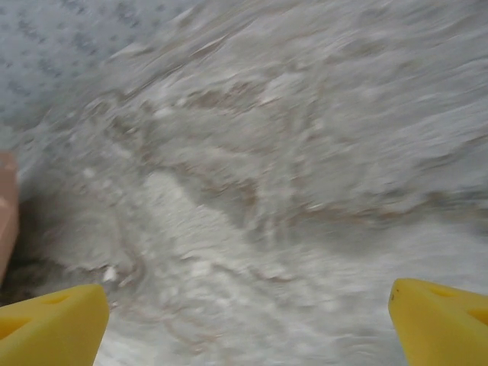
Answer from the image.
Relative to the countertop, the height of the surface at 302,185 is 0cm.
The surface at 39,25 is 10cm above the countertop.
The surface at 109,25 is 4cm above the countertop.
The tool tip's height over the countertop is 15cm.
